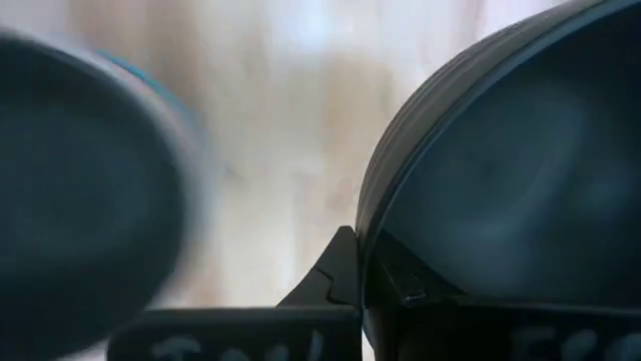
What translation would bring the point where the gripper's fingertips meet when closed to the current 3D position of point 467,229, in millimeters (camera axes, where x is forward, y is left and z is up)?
(35, -54, -2)

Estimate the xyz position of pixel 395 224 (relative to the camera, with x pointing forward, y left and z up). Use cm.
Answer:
(13.3, -3.0, -1.7)

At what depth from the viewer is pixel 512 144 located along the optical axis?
0.132 metres

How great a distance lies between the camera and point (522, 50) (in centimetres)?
6.9

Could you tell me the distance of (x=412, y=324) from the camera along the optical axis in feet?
0.180

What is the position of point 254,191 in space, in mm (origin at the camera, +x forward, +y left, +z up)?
(282, 58, -7)

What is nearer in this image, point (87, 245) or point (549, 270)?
point (549, 270)

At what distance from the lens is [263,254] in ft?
0.996

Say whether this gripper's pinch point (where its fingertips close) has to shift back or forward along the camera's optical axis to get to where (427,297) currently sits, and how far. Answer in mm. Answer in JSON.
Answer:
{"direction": "back", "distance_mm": 49}

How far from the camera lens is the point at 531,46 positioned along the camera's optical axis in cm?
6.8

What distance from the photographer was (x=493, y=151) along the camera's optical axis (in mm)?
132

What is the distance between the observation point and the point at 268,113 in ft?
0.860

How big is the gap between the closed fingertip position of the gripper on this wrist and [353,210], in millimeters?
197

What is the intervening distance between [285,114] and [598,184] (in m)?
0.203

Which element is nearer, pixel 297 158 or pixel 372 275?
pixel 372 275

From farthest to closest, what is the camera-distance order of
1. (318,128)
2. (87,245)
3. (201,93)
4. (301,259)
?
(301,259) > (318,128) > (201,93) > (87,245)

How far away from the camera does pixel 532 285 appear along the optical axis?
5.80 inches

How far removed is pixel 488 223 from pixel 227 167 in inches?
7.90

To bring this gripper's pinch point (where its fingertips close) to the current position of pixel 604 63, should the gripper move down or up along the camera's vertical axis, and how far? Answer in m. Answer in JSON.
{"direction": "up", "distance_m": 0.060}

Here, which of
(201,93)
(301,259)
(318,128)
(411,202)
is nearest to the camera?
(411,202)

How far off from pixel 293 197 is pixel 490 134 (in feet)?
0.619

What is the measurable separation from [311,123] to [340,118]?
0.079ft

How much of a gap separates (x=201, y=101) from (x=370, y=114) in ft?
0.449

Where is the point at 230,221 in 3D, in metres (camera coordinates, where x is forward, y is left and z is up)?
(0.287, 0.080, -0.034)

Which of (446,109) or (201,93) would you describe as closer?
(446,109)

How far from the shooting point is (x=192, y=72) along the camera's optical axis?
24.2 centimetres

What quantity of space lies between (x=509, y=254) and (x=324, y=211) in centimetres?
17.4
